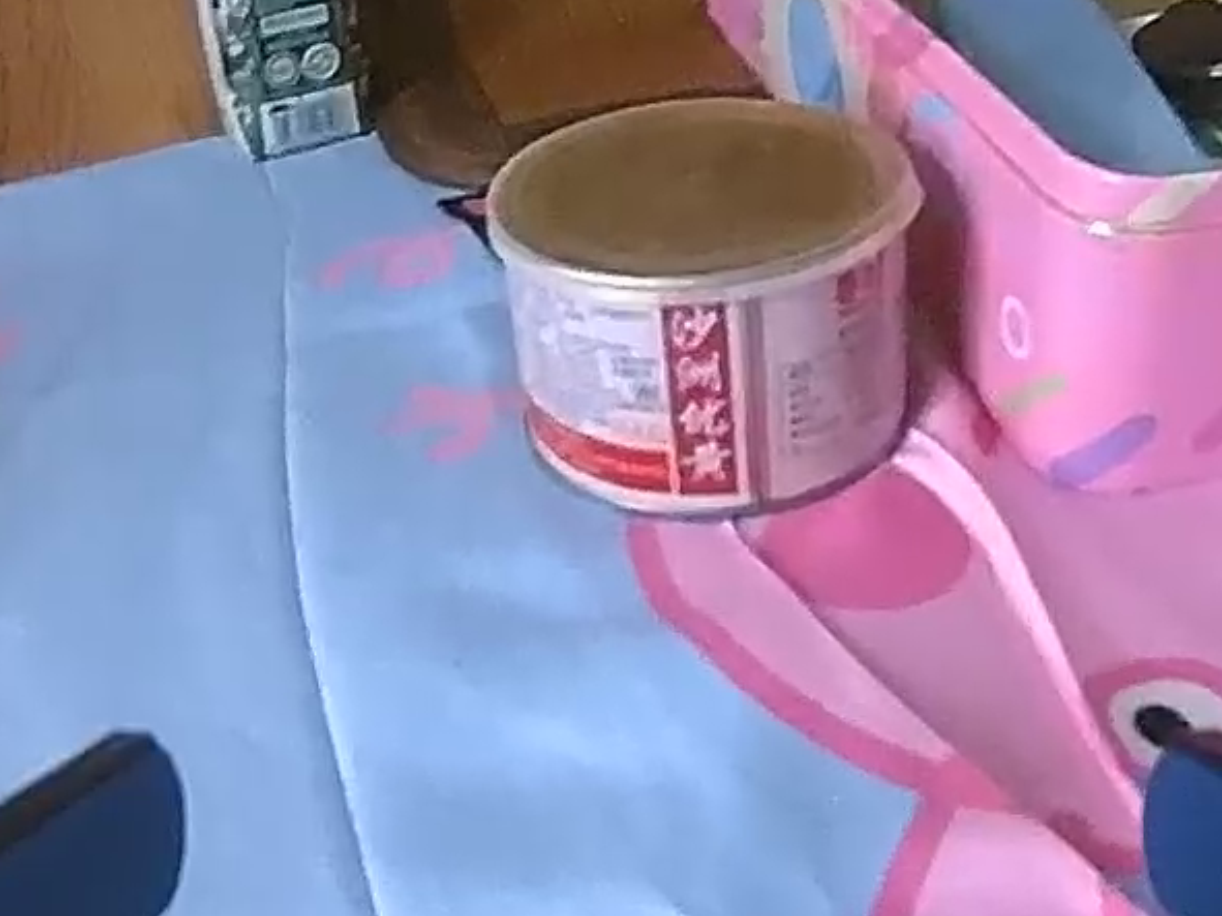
Input: Trimming one side off the image so that the part of the blue cartoon-pig cloth at (340, 625) is cut out, which side goes, the right or left?
[A] left
[B] right
Output: A
Input: After spinning the image a half circle, would the blue cartoon-pig cloth at (340, 625) lie left or right of centre?
[A] left
[B] right
Output: B
